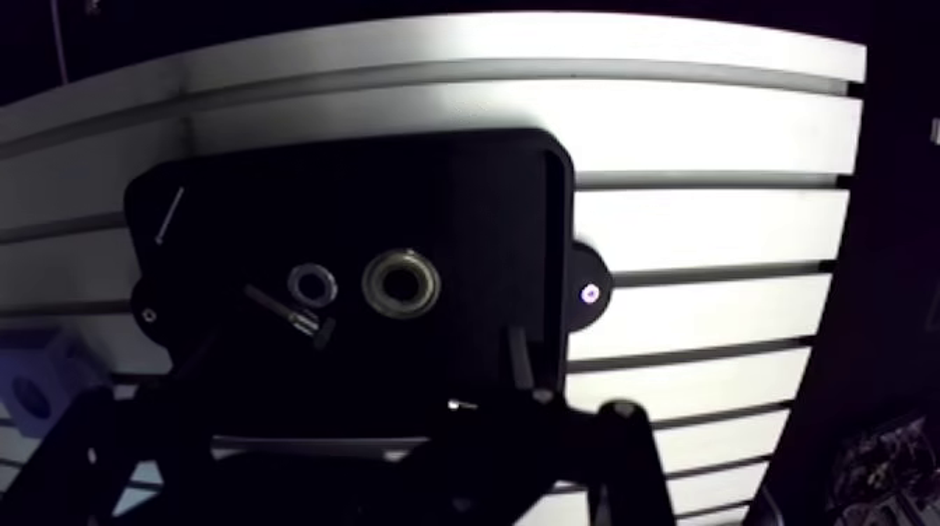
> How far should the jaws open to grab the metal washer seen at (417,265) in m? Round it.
0.03 meters
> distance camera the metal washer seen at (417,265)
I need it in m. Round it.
0.23 meters
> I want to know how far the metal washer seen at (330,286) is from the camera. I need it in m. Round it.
0.24 meters
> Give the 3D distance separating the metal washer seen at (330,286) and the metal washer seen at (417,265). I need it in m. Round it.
0.04 meters
